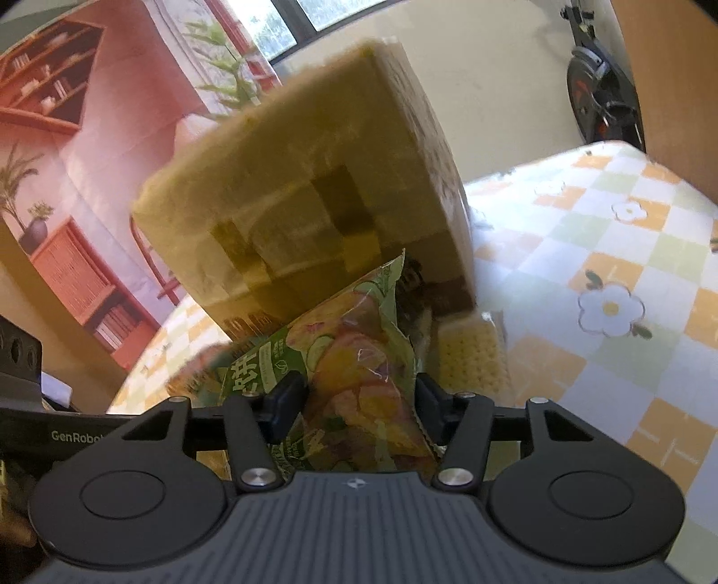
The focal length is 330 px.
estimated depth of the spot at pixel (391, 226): 23 cm.
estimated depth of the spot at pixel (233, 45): 107 cm.
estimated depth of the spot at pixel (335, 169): 21 cm.
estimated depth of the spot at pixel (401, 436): 11 cm.
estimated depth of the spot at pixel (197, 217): 27 cm.
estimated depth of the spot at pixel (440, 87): 132 cm.
